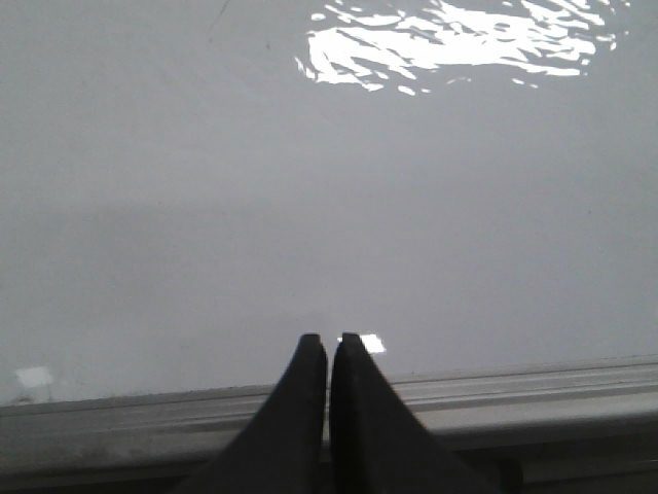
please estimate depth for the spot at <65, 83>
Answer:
17.0 centimeters
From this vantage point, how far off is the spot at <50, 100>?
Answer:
16.9 centimeters
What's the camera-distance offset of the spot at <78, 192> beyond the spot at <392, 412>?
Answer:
8.5 centimeters
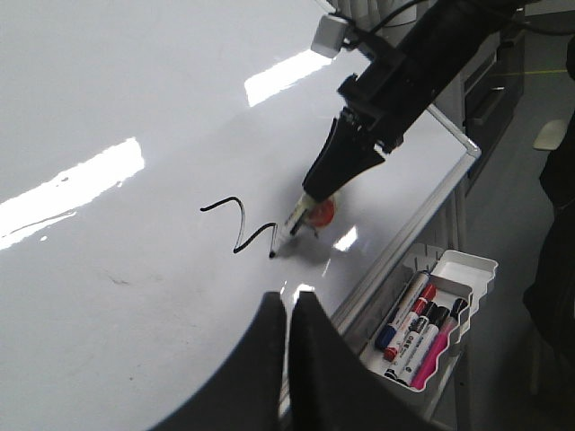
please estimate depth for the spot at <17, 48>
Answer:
39.6 centimeters
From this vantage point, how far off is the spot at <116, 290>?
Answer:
33.5 centimeters
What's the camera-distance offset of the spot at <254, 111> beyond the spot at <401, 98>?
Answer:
15.4 centimeters
